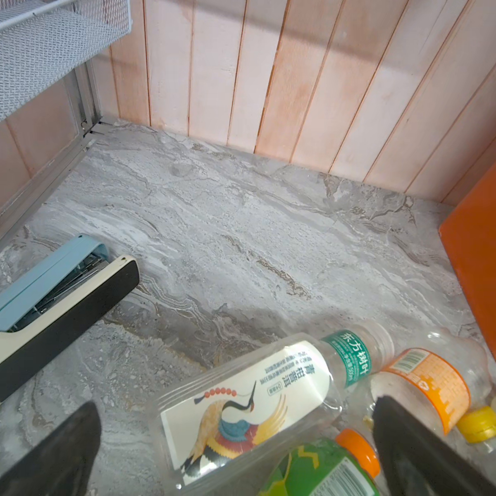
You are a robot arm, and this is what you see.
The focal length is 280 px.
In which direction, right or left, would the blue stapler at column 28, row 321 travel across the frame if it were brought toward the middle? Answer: Right
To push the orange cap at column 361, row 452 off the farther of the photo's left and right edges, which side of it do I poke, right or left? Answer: Right
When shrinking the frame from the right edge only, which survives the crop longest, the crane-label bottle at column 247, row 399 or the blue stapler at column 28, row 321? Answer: The blue stapler
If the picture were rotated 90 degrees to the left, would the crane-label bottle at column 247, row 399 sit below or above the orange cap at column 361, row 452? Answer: Below
